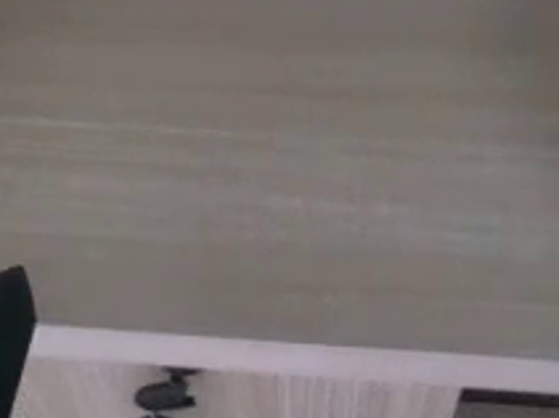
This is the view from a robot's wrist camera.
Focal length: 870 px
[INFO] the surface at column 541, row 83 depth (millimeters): 493
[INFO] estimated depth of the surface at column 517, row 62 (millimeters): 504
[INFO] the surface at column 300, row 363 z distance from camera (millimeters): 388
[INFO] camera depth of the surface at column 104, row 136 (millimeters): 465
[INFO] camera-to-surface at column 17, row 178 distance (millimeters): 445
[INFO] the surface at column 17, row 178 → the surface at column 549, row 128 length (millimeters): 274
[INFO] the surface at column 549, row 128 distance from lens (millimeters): 471
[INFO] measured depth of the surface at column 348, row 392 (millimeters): 442
